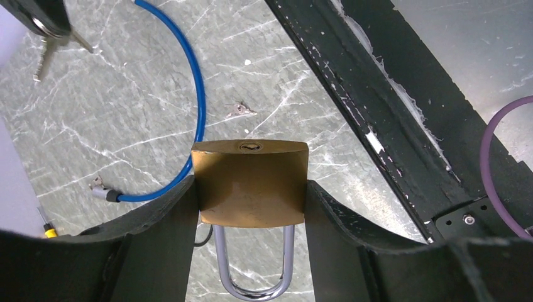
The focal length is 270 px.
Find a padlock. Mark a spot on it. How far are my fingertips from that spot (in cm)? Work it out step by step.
Where the fingertips would meet: pixel (254, 184), depth ≈ 14.9 cm
Padlock: pixel (250, 172), depth ≈ 12.3 cm
Forward = object depth - fingertip depth = 12.3 - 14.9 = -2.6 cm
Right of the fingertips ≈ -0.1 cm
Down from the fingertips ≈ -0.8 cm
Distance = sqrt(forward^2 + right^2 + down^2) = sqrt((-2.6)^2 + (-0.1)^2 + (-0.8)^2) = 2.7 cm
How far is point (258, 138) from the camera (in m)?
0.424
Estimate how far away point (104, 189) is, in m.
0.550
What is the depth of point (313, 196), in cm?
11.9
